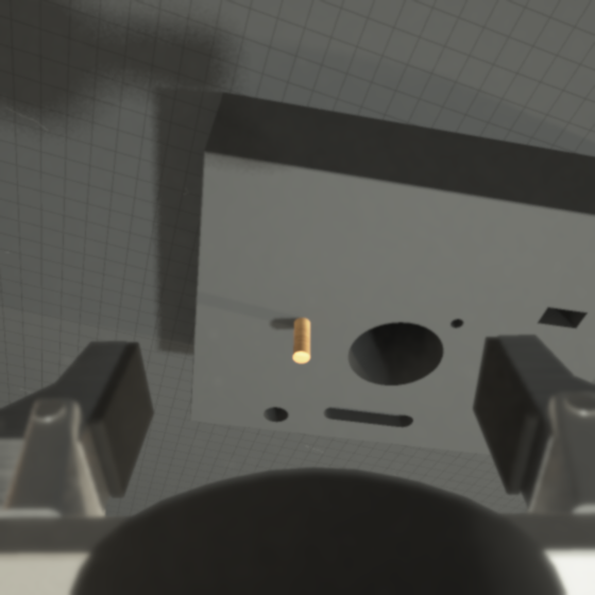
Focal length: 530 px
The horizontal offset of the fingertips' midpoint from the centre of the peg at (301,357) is 8.9 centimetres.
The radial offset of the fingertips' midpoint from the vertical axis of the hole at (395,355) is 11.9 centimetres.
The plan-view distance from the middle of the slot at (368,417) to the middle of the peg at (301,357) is 8.3 centimetres.
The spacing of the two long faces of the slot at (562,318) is 1.0 centimetres.
